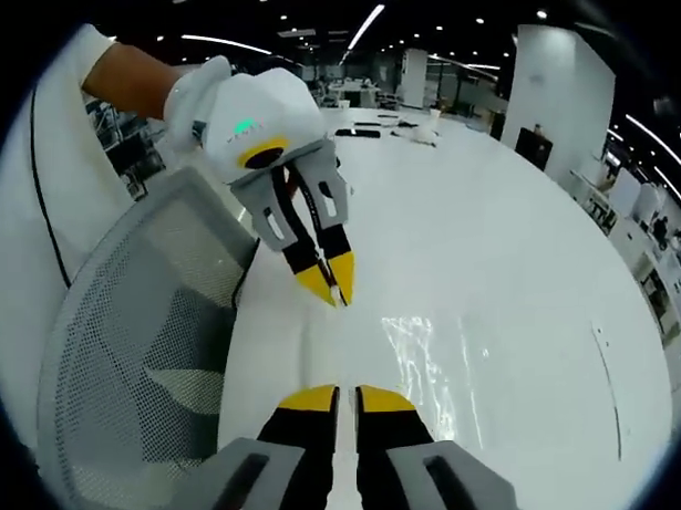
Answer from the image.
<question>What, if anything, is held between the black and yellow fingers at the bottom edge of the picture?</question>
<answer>Nothing that I can see.</answer>
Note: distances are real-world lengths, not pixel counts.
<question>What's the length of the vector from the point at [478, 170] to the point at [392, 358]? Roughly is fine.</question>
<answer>roughly 67cm</answer>
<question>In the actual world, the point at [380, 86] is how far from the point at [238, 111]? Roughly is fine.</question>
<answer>~594cm</answer>
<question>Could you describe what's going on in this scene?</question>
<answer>Two grippers with yellow-tipped fingers are over a long, glossy white table, with one at the bottom edge and another reaching in from the upper left. A grey mesh container stands beside the table on the left. Behind it is a large indoor space with a dark ceiling, bright strip lights and white pillars.</answer>
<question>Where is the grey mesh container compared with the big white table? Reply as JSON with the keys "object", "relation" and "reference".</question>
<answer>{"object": "grey mesh container", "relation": "next to", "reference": "white table"}</answer>
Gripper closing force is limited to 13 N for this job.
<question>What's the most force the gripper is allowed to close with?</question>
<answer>13 N</answer>
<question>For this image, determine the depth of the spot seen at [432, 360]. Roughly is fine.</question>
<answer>It's about 22cm away.</answer>
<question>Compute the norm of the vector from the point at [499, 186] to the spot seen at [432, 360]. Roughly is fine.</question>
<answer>Roughly 59cm.</answer>
